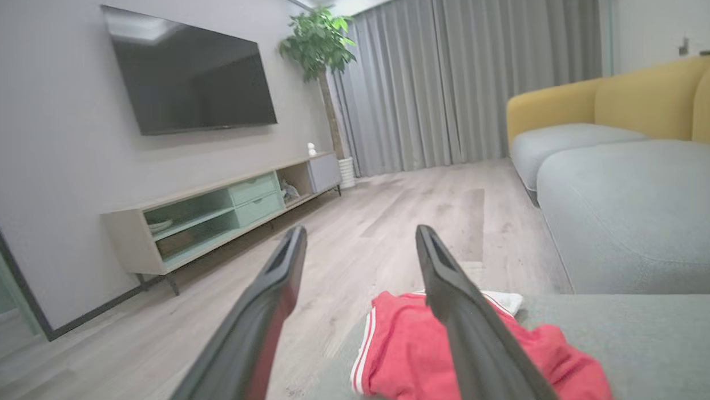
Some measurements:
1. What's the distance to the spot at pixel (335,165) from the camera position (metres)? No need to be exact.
3.0 m
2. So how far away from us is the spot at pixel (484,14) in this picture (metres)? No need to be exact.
3.0 m
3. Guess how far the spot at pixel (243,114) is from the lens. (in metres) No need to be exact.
2.3 m
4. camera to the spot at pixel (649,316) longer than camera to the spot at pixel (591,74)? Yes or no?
No
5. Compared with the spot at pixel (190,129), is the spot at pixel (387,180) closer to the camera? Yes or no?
No
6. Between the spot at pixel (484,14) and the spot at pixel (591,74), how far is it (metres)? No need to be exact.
1.3 m
